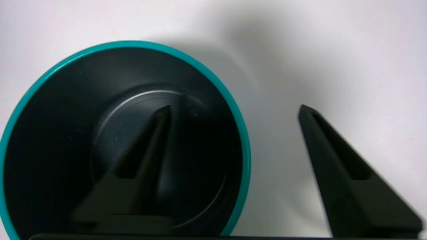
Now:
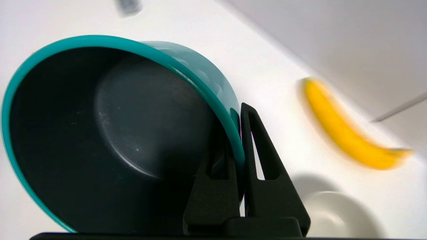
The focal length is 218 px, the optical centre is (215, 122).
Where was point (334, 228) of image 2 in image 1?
out of view
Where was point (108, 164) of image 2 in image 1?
moved
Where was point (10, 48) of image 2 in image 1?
out of view
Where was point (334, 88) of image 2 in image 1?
out of view
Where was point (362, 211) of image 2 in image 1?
out of view
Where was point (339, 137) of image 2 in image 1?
out of view
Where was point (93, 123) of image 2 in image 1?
moved
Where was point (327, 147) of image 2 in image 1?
out of view
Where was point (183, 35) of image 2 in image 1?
out of view
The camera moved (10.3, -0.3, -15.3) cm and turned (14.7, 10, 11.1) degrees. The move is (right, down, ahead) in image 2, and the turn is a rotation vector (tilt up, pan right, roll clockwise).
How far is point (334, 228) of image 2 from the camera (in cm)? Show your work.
Same point in image 1: out of view, so can't triangulate
Depth by eye ≈ 29.7 cm
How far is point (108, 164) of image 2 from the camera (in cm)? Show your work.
Same point in image 1: it moved, so can't triangulate
Depth by eye ≈ 12.2 cm
